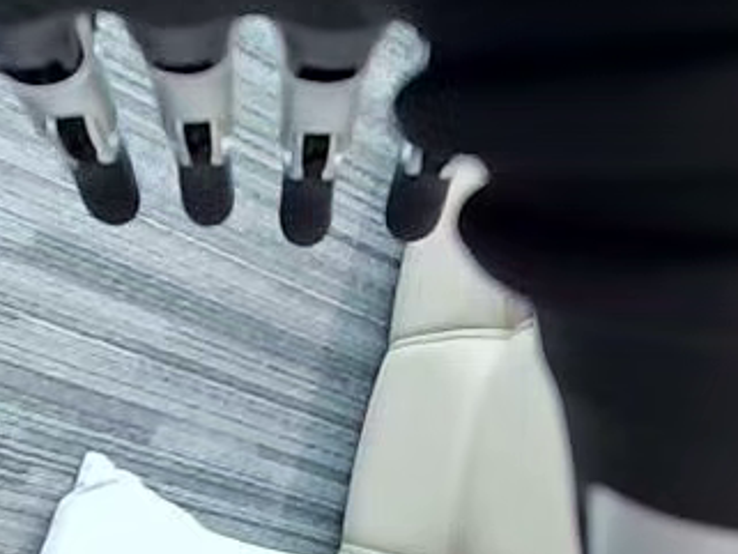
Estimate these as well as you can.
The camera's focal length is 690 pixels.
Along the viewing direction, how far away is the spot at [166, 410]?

60.0 centimetres

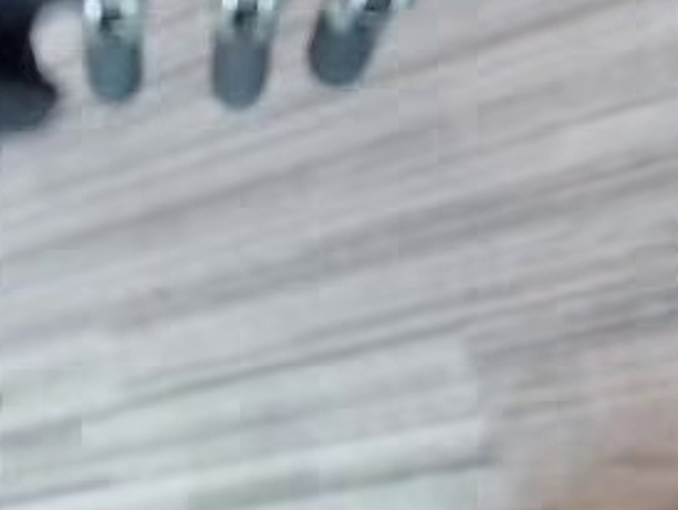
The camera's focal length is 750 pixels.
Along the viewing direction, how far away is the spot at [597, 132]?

58.7 centimetres

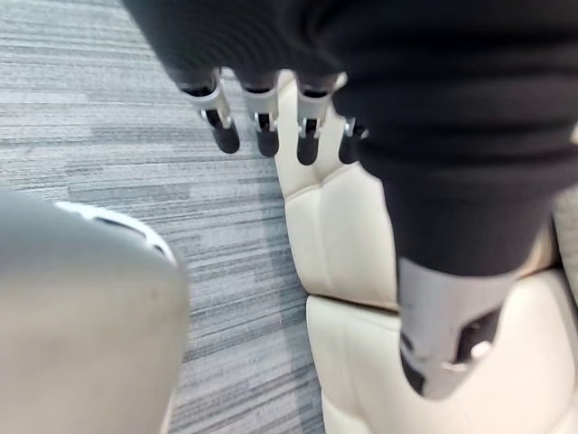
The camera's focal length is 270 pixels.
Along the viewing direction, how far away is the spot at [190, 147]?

58.2 centimetres

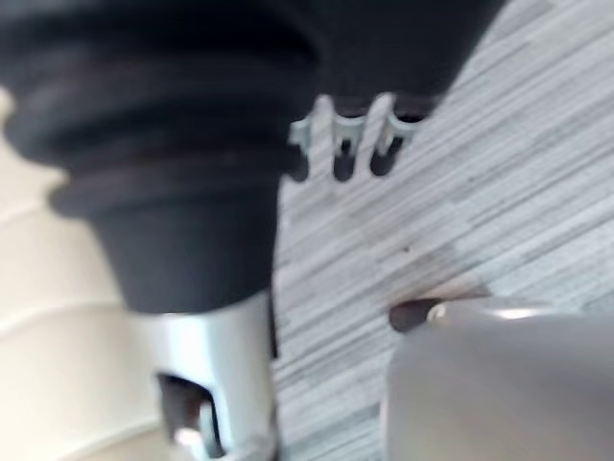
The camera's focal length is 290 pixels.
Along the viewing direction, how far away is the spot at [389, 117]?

12.9 centimetres

